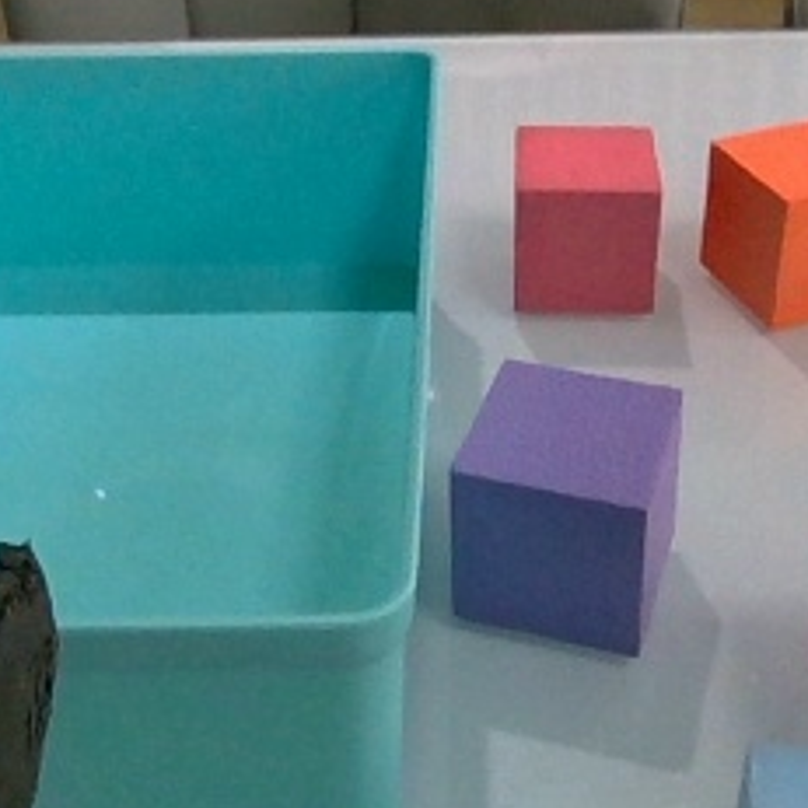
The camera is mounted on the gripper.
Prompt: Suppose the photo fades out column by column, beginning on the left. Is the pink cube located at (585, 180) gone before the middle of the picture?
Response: No.

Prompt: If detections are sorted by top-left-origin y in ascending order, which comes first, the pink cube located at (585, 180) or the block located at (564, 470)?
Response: The pink cube.

